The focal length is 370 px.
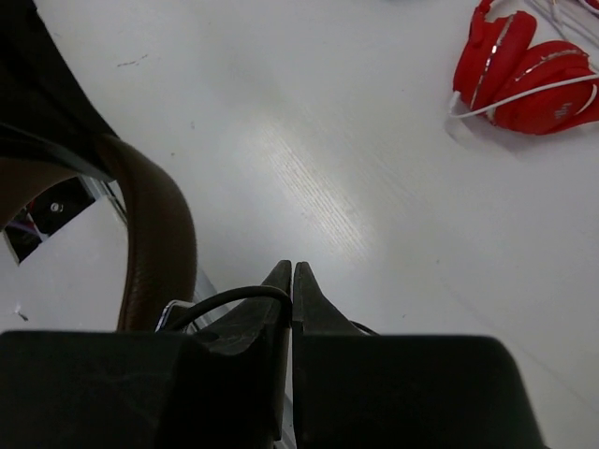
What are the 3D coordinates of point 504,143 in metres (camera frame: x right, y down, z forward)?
(0.199, -0.080, 0.370)

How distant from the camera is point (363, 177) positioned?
38.3cm

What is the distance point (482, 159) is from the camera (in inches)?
14.56

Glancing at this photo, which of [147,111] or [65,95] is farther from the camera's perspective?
[147,111]

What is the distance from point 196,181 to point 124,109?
0.136m

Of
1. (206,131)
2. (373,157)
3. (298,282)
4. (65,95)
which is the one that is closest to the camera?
(298,282)

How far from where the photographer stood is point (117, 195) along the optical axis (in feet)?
1.386

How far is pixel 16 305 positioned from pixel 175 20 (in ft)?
1.256

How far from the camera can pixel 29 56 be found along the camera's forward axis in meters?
0.123

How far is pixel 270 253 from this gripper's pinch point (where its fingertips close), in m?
0.234

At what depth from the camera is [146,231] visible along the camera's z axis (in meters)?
0.134

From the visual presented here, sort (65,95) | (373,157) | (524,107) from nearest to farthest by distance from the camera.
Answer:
(65,95) < (524,107) < (373,157)

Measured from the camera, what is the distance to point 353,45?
16.24 inches

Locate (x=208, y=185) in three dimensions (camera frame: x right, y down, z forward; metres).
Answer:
(-0.110, -0.040, 0.404)

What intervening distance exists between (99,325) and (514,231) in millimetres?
433

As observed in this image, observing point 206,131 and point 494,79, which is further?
point 206,131

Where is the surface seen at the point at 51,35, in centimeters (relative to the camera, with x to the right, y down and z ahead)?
(-33.4, -24.4, 47.4)

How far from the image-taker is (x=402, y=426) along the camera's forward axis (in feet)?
0.094

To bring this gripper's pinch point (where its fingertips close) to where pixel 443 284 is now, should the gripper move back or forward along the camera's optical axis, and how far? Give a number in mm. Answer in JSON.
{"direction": "forward", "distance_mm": 203}

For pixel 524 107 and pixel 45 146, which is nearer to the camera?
pixel 45 146

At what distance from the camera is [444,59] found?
1.297 ft

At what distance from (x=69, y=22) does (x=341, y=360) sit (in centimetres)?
60.5

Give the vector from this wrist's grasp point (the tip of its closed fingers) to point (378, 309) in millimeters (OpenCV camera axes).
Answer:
(74, 66, 207)

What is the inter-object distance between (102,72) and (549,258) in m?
0.543

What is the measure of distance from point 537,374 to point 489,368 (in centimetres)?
37.4

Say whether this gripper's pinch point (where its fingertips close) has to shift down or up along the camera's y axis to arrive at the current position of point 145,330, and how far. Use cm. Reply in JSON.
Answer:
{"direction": "down", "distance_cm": 2.0}

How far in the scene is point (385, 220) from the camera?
1.218ft
